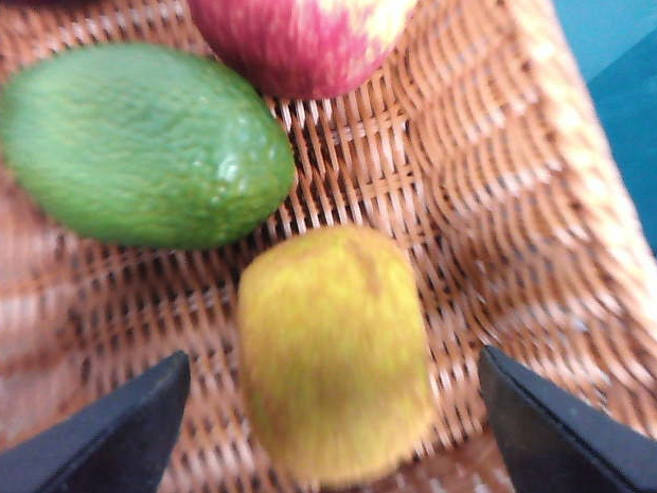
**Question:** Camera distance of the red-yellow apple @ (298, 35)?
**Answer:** about 12.8 cm

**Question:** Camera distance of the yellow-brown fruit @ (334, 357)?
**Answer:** about 12.2 cm

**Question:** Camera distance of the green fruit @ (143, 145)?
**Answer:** about 12.3 cm

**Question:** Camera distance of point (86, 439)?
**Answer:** about 8.2 cm

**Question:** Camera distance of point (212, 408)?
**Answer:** about 16.4 cm

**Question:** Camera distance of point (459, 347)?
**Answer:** about 17.3 cm

